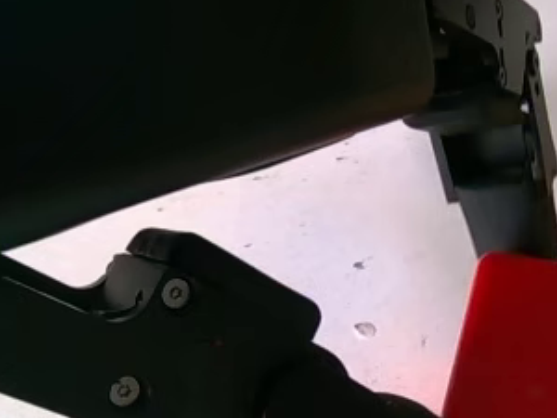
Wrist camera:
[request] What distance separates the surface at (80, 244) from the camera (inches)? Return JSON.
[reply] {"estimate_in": 9}
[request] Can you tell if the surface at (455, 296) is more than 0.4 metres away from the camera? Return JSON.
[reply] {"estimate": false}
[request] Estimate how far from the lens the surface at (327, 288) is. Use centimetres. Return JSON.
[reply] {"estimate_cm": 21}
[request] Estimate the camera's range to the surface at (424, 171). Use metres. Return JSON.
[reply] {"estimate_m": 0.24}
